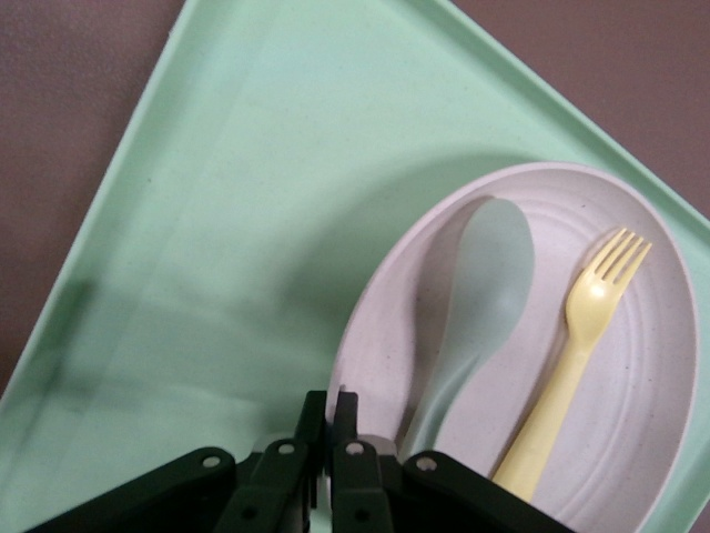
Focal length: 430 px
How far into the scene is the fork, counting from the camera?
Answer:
about 216 millimetres
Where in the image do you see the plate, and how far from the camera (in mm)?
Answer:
(666, 368), 223 millimetres
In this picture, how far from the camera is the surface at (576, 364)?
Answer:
about 216 millimetres
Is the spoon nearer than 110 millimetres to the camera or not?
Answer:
no
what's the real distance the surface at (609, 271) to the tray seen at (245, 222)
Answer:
about 169 millimetres
